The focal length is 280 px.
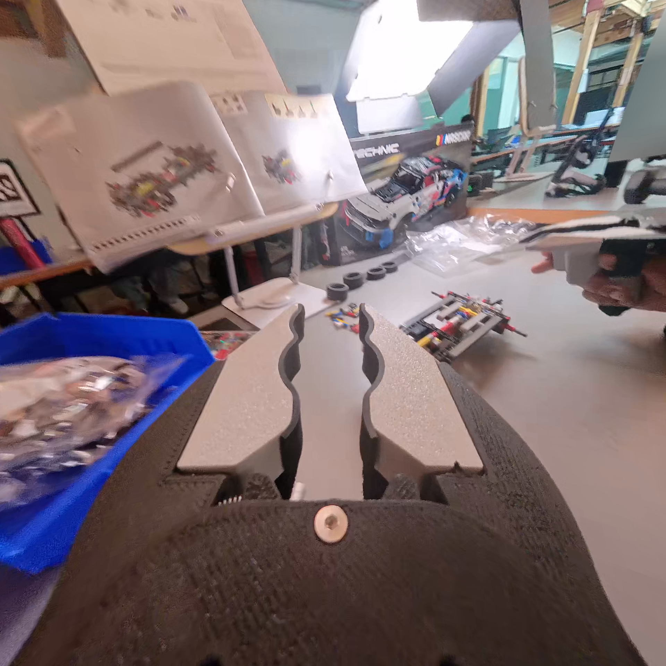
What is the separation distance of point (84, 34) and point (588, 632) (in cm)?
64.6

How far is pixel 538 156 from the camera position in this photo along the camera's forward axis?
13.400 ft

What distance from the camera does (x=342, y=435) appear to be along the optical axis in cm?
28.3

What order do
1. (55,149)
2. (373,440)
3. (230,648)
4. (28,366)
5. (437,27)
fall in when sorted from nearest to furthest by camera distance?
(230,648) → (373,440) → (28,366) → (55,149) → (437,27)

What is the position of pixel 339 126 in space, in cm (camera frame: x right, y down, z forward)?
(1.2, -41.4, 55.9)

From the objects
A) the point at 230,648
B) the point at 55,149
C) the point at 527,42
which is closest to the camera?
the point at 230,648

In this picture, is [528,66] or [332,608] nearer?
[332,608]

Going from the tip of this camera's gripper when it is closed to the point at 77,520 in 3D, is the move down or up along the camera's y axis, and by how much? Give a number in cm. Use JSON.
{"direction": "down", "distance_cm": 15.4}

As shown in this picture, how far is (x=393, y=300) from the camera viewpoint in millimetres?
514

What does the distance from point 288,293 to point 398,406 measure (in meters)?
0.526

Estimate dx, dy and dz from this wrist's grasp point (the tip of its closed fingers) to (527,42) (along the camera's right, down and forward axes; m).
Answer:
(0.636, -0.938, 0.763)

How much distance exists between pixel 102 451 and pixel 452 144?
856 mm

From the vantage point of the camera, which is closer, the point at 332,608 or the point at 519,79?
the point at 332,608

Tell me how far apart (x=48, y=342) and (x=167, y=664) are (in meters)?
0.538

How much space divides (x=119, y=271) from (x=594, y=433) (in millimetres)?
1849

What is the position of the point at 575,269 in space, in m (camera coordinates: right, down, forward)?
(0.275, -0.072, 0.317)

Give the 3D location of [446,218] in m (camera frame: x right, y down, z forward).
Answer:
(0.306, -0.310, 0.756)

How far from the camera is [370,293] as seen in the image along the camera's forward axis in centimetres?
55.8

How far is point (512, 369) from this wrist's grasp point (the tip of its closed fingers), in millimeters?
279

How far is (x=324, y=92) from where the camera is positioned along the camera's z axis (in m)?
4.340

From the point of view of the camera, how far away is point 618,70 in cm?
472.1

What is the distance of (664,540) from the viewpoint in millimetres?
180

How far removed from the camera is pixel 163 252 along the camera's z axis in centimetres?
153.1

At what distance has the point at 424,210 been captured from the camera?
2.367ft

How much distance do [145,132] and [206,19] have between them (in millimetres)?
253

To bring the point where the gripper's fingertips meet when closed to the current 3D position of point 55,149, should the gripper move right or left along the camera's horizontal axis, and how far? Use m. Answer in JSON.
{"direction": "left", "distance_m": 0.340}

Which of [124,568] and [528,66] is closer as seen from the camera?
[124,568]
